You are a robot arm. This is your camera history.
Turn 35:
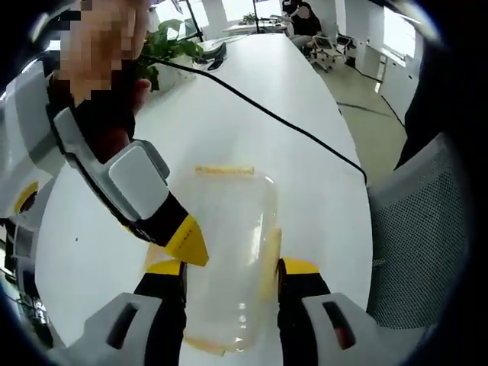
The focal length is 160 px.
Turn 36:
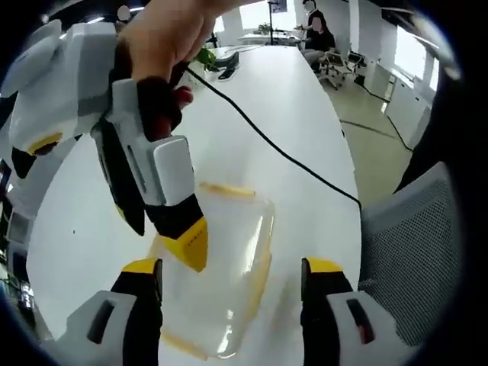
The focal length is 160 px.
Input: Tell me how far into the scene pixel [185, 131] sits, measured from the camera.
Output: 36.8 centimeters
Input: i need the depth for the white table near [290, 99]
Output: 40.9 centimeters
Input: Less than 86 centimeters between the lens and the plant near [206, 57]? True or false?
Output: True
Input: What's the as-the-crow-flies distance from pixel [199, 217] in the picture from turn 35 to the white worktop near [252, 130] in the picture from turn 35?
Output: 18.6 centimeters
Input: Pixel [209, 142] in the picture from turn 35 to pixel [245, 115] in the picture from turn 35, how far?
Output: 9.6 centimeters
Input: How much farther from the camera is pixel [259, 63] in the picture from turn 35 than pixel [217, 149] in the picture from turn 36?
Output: 17.8 centimeters
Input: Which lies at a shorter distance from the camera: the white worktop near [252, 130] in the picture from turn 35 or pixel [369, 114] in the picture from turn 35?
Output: The white worktop near [252, 130] in the picture from turn 35
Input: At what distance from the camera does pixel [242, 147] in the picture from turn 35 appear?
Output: 27.8 centimeters
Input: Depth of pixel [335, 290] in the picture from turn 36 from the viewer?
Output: 5.8 centimeters
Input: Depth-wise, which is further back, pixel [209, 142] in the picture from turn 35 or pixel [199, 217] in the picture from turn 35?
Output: Pixel [209, 142] in the picture from turn 35
